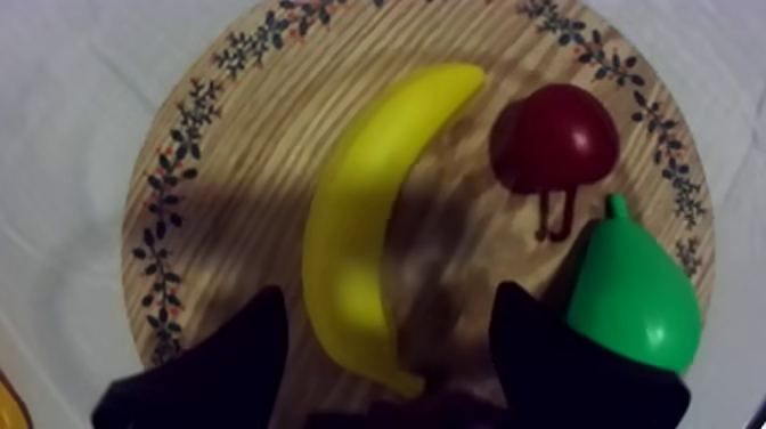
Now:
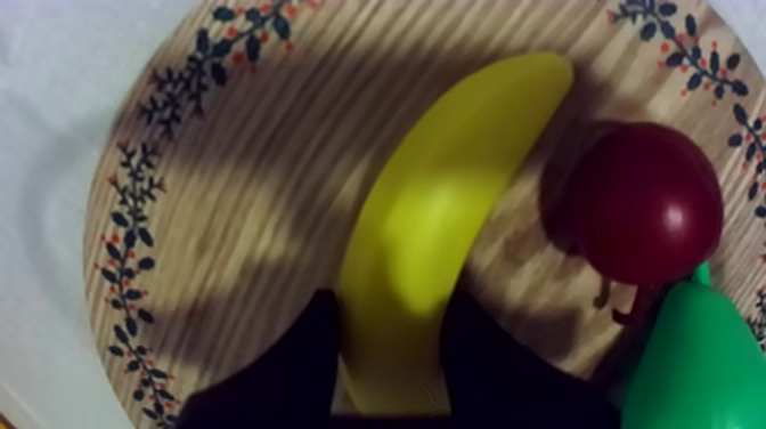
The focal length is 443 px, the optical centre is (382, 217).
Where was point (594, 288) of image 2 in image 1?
[534, 222]
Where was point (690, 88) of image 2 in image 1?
[597, 78]
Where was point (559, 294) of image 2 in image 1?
[507, 225]
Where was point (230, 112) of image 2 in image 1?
[278, 69]
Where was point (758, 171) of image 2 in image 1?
[660, 142]
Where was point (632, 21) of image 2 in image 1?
[552, 32]
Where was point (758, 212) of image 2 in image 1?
[665, 174]
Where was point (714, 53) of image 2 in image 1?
[615, 55]
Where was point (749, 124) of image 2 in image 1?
[648, 106]
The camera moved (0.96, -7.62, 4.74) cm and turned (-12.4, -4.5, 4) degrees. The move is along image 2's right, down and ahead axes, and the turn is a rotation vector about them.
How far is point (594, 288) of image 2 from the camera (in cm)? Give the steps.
In image 1: (534, 222)
Lens distortion: too large to triangulate
Depth ≈ 15.8 cm
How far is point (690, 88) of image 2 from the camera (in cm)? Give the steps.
In image 1: (597, 78)
Lens distortion: too large to triangulate
Depth ≈ 12.7 cm
